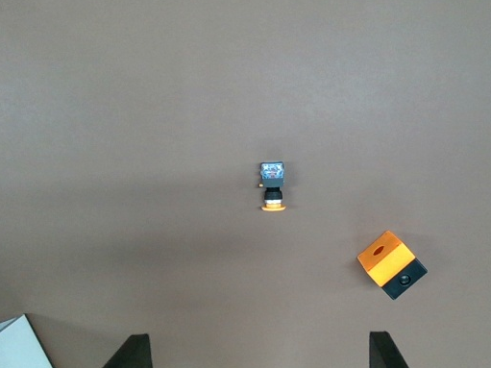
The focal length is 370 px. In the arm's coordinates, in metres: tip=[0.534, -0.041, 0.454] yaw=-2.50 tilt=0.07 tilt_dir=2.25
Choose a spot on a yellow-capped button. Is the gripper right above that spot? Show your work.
Yellow-capped button: pixel (275, 184)
Where the gripper would land: (274, 192)
Error right in the image ≈ 0.002 m
Error up in the image ≈ 0.012 m
Image right, in the arm's axes = (cos(yaw), sin(yaw)) = (cos(-2.50), sin(-2.50)) = (-0.801, -0.598)
Image up, in the arm's axes = (-sin(yaw), cos(yaw)) = (0.598, -0.801)
Move = error right * image right + error up * image up = 0.002 * (-0.801, -0.598) + 0.012 * (0.598, -0.801) = (0.006, -0.011) m
New position = tip + move = (0.534, -0.041) + (0.006, -0.011) = (0.540, -0.052) m
Distance to move = sqrt(0.006^2 + (-0.011)^2) = 0.013 m
Lined up (within 0.02 m)? 0.013 < 0.02, so yes
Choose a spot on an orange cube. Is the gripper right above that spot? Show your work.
Orange cube: pixel (390, 263)
Where the gripper would land: (274, 192)
Error right in the image ≈ 0.176 m
Error up in the image ≈ -0.105 m
Image right, in the arm's axes = (cos(yaw), sin(yaw)) = (cos(-2.50), sin(-2.50)) = (-0.801, -0.598)
Image up, in the arm's axes = (-sin(yaw), cos(yaw)) = (0.598, -0.801)
Move = error right * image right + error up * image up = 0.176 * (-0.801, -0.598) + (-0.105) * (0.598, -0.801) = (-0.204, -0.021) m
New position = tip + move = (0.534, -0.041) + (-0.204, -0.021) = (0.330, -0.062) m
Distance to move = sqrt((-0.204)^2 + (-0.021)^2) = 0.205 m
Lined up (within 0.02 m)? 0.205 >= 0.02, so no
